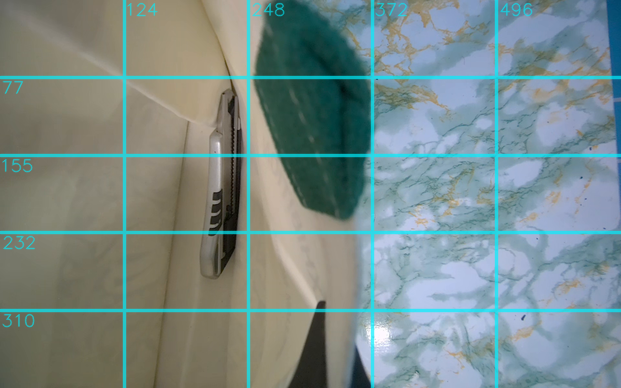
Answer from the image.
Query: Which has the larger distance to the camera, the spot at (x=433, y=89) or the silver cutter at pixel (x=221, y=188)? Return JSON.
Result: {"result": "spot at (x=433, y=89)"}
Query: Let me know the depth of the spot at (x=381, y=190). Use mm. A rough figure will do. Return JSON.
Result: {"result_mm": 234}
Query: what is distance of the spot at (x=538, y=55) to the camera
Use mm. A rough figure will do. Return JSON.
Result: {"result_mm": 238}
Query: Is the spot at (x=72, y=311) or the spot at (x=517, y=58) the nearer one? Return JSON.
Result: {"result": "spot at (x=72, y=311)"}
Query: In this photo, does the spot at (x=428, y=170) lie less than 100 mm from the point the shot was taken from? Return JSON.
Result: {"result": false}
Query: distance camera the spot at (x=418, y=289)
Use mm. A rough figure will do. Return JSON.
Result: {"result_mm": 236}
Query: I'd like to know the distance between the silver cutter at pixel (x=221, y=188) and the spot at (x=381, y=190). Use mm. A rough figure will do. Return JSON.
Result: {"result_mm": 161}
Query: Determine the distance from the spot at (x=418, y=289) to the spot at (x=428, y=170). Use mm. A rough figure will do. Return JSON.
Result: {"result_mm": 121}
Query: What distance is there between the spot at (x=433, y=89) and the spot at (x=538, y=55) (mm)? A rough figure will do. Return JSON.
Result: {"result_mm": 124}
